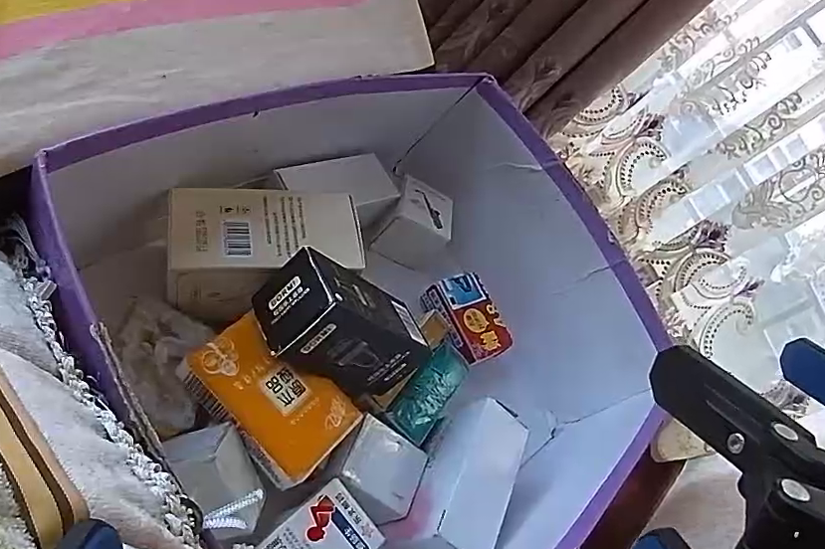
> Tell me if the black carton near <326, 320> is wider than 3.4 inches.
no
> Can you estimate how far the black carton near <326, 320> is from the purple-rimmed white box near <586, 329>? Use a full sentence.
A string stretched from the purple-rimmed white box near <586, 329> to the black carton near <326, 320> would measure 8.4 inches.
